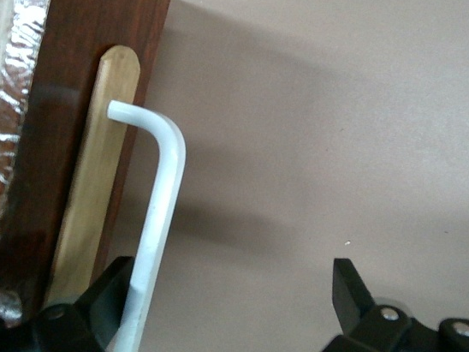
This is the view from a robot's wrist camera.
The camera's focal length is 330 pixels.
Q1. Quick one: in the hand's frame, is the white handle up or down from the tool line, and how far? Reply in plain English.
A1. Target offset 7.5 cm up.

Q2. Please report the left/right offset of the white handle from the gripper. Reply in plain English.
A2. 2.7 cm to the left or so.

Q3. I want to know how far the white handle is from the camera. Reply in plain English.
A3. Looks like 12.5 cm.

